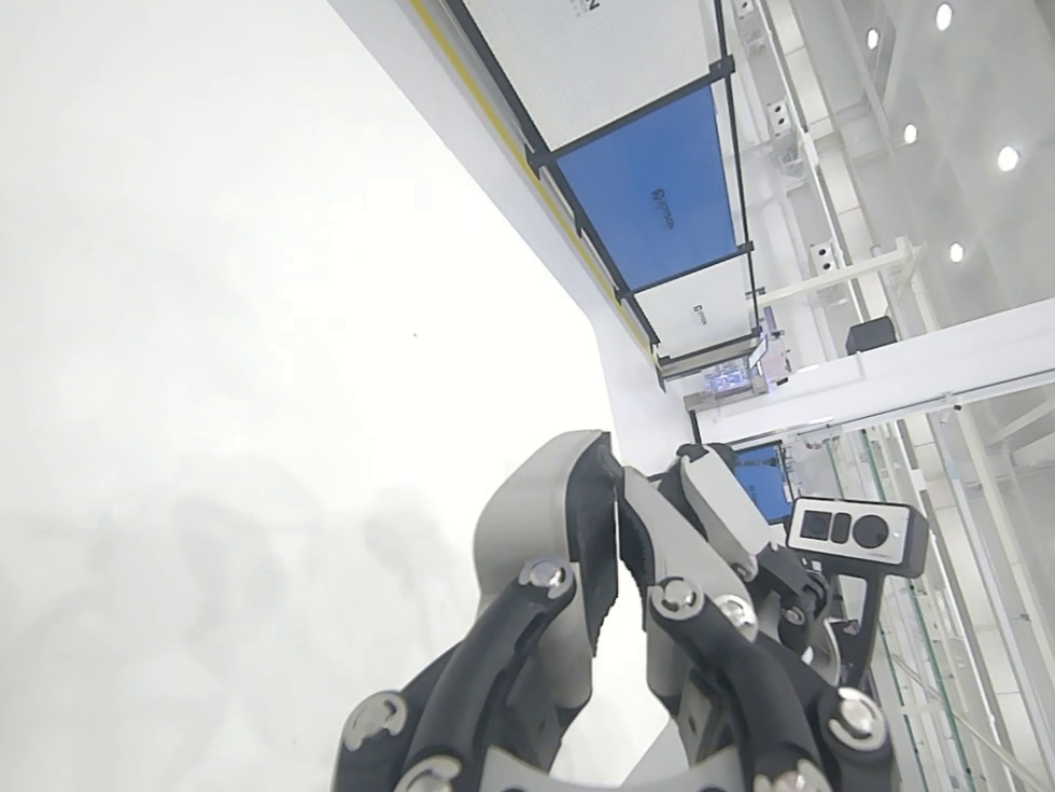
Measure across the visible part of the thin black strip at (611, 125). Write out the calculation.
Real size ≈ 73.5 cm
Edges: (538, 164), (733, 63)
Size in pixels = √((733 - 538)² + (164 - 63)²) = 220 px
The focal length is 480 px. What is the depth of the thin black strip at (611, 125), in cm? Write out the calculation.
Distance = focal length · real size / size in pixels = 480 · 73.5 / 220 = 160.4 cm
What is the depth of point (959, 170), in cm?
346.1
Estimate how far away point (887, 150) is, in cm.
417.7
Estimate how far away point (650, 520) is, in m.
0.111
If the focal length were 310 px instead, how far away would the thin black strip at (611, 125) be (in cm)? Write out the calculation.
Distance = focal length · real size / size in pixels = 310 · 73.5 / 220 = 103.6 cm
